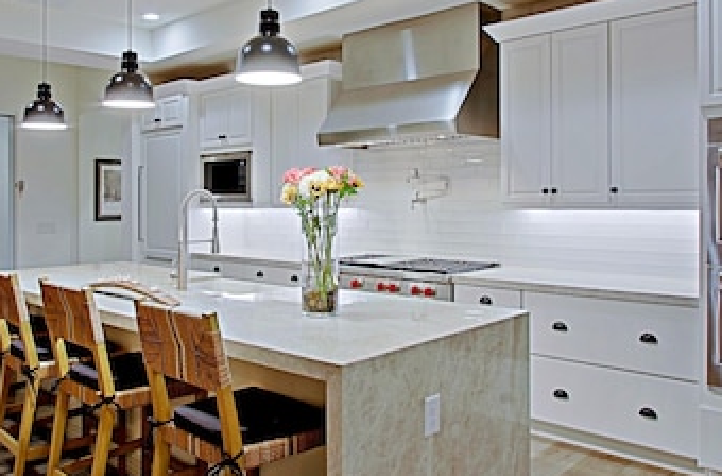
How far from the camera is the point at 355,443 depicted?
201 centimetres

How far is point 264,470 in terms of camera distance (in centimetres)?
267

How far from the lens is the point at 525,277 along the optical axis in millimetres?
3988

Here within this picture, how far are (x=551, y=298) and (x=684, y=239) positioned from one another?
83cm

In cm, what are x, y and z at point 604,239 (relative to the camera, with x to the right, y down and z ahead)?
(141, 0, 422)

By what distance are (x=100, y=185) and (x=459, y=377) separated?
6210 mm

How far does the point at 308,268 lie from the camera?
2.74 metres

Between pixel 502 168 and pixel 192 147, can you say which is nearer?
pixel 502 168

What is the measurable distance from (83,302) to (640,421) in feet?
8.75

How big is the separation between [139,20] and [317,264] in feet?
13.2

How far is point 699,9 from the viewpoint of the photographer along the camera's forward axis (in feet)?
10.5

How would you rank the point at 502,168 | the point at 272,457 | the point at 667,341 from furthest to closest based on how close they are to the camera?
the point at 502,168 > the point at 667,341 > the point at 272,457

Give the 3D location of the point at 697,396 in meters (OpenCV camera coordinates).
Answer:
(1.52, 0.71, 3.39)

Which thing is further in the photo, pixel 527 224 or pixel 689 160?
pixel 527 224

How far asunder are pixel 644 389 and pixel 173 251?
4038 millimetres

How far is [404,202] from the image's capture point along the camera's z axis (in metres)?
5.11

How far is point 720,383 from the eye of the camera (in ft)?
10.7

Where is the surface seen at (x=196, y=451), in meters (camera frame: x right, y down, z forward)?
(-0.49, 0.63, 2.09)

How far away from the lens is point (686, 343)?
3.39 m

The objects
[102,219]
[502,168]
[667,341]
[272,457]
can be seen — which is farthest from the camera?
[102,219]

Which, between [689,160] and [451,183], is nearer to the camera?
[689,160]

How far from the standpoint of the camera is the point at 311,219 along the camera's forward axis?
2.69 meters

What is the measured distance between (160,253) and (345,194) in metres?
4.13
